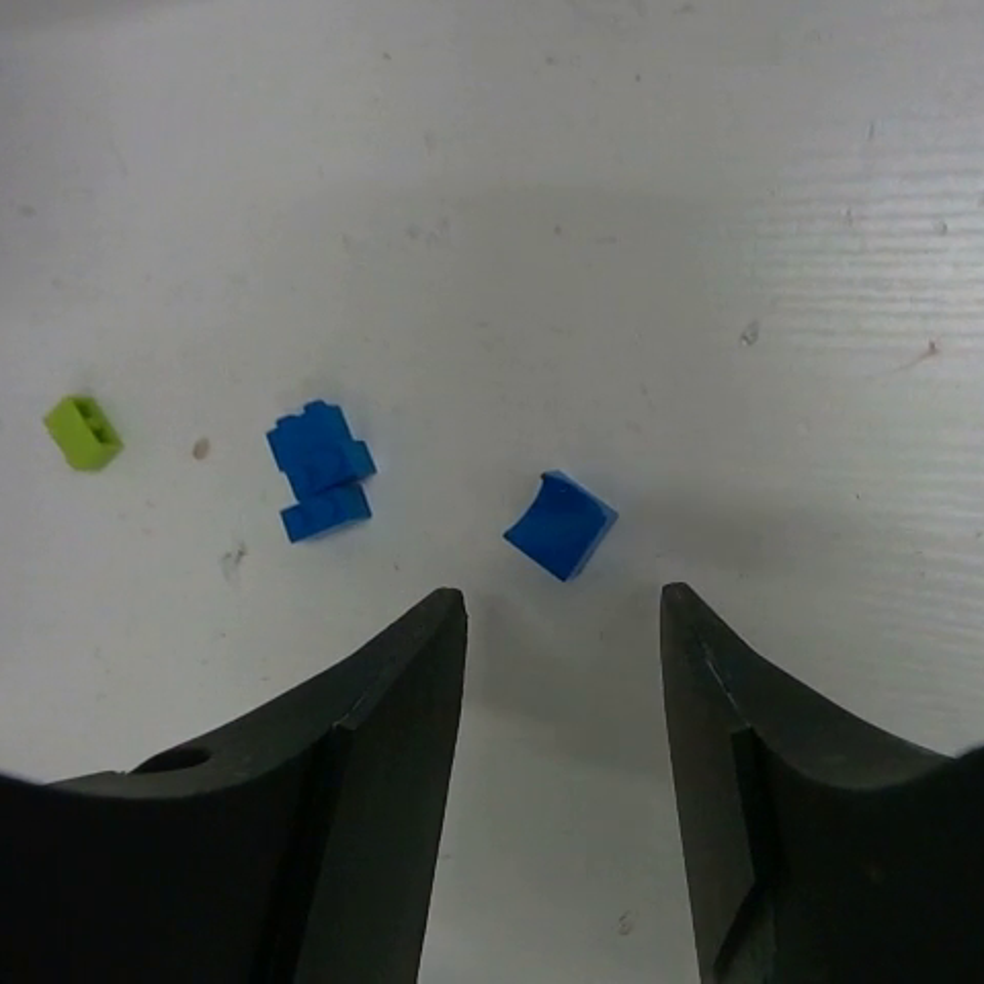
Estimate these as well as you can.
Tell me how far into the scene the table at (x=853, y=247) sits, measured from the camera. The table at (x=853, y=247) sits about 14.8 cm away.
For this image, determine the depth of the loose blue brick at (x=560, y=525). 16.3 cm or so.
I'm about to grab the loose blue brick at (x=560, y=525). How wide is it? About 1.7 cm, judging by the image.
